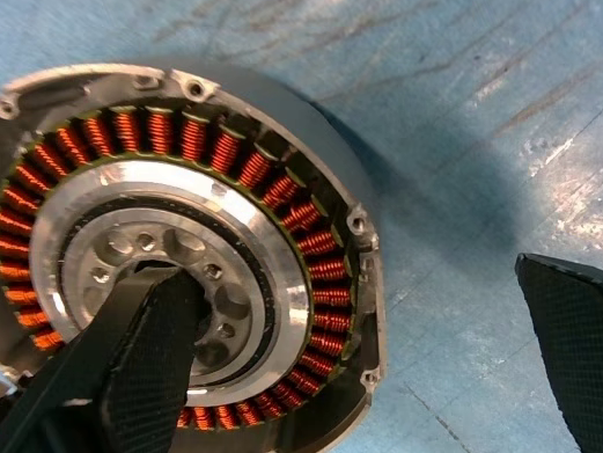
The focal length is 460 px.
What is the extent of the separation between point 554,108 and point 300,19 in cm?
5.7

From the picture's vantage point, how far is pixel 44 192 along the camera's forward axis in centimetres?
9.3

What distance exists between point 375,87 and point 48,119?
0.065 meters

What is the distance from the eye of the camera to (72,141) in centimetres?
8.7

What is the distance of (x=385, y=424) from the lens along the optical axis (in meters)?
0.139

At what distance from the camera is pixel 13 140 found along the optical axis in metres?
0.090

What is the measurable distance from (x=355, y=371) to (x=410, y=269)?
0.099ft

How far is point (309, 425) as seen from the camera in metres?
0.106

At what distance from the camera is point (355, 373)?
0.099 meters

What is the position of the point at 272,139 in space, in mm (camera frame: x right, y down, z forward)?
(-5, -16, 84)

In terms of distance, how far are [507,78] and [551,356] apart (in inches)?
2.27

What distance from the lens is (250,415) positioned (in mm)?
110

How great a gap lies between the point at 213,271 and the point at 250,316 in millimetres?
12

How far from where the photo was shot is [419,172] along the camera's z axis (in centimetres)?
10.4

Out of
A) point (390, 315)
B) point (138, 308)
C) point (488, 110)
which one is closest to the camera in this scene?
point (138, 308)

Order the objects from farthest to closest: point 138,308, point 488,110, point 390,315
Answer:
point 390,315, point 488,110, point 138,308

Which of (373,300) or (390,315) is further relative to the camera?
(390,315)

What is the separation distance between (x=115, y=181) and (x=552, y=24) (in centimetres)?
9.0

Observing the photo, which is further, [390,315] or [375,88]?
[390,315]

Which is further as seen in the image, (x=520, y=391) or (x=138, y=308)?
(x=520, y=391)

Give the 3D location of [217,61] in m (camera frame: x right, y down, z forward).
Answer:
(-0.019, -0.037, 0.102)

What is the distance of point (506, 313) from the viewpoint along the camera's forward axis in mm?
115

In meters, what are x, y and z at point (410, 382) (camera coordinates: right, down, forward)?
(0.032, 0.045, 0.130)
